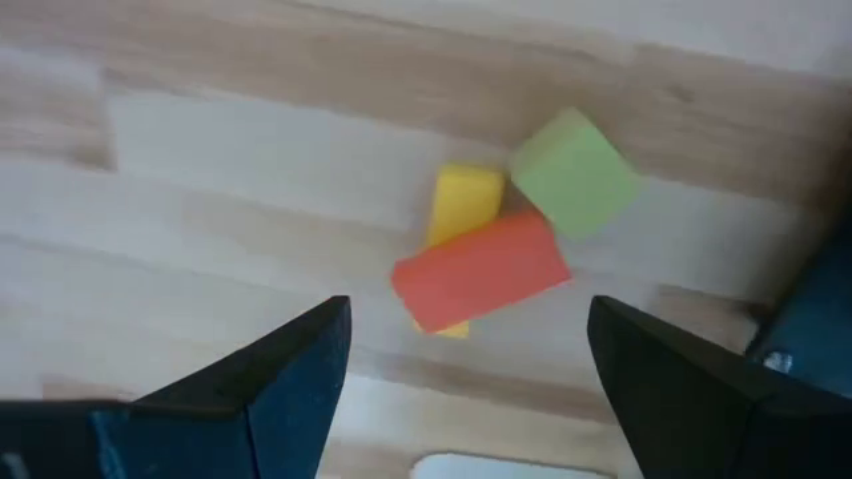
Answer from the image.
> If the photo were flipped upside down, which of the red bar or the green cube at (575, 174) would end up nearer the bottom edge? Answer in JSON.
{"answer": "the green cube"}
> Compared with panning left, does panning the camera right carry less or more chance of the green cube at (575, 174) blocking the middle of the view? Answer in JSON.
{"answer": "more"}
